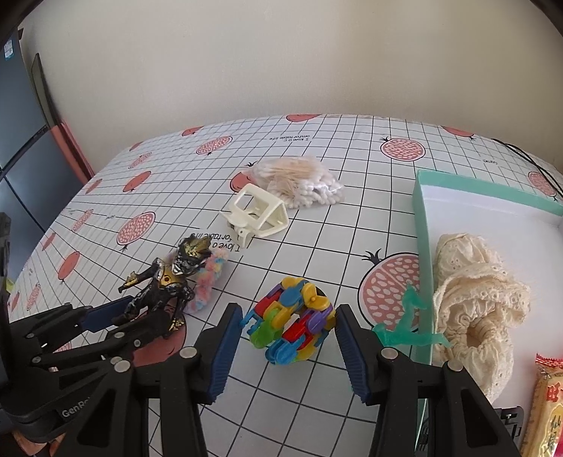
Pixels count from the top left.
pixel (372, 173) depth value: 24.4 centimeters
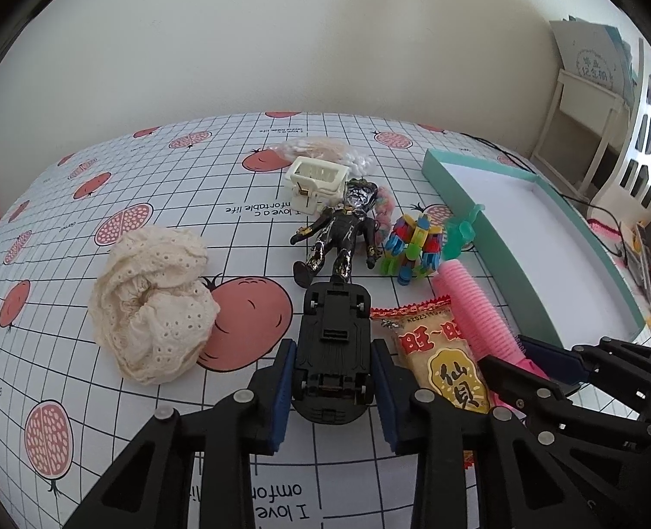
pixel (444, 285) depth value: 16.5 centimeters
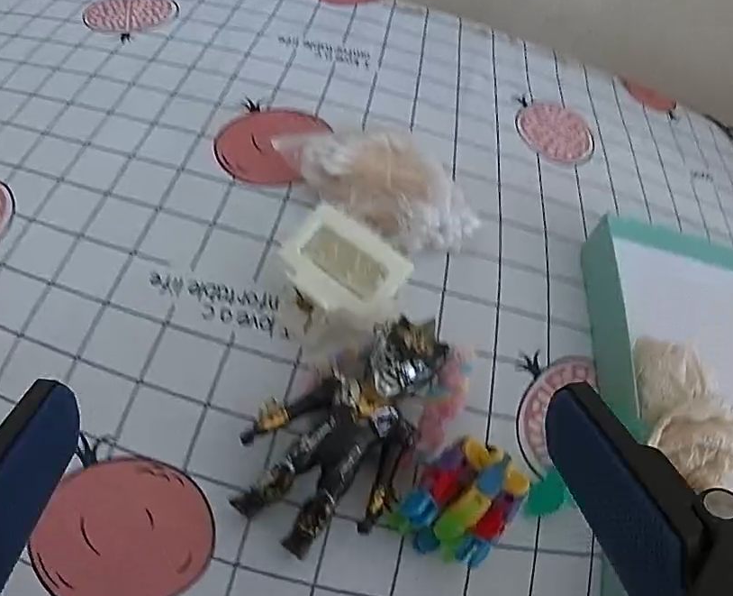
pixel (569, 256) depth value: 30.2 centimeters
